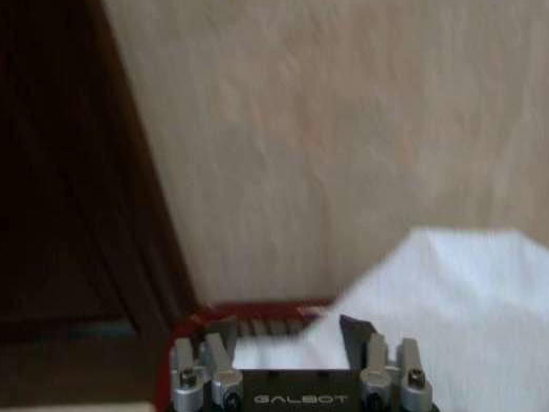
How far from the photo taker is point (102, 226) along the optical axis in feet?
1.554

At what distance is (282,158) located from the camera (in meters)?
0.289

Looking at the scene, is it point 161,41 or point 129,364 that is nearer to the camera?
point 161,41

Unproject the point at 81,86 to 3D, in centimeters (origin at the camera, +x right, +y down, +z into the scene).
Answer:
(-14.9, -6.9, 25.9)

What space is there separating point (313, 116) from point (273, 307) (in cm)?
15.9

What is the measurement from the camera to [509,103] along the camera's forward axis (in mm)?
256

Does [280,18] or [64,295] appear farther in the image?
[64,295]

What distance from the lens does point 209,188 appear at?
1.016ft

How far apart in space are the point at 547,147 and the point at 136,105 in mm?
335

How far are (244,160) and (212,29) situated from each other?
0.272 feet

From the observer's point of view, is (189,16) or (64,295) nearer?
(189,16)

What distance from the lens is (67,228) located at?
483mm

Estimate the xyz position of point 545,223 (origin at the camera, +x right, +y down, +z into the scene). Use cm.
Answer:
(24.4, 1.2, 30.0)

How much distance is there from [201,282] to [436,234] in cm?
24.5

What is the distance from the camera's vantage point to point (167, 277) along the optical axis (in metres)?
0.353

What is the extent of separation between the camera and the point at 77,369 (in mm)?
645

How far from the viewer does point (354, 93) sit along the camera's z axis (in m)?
0.261
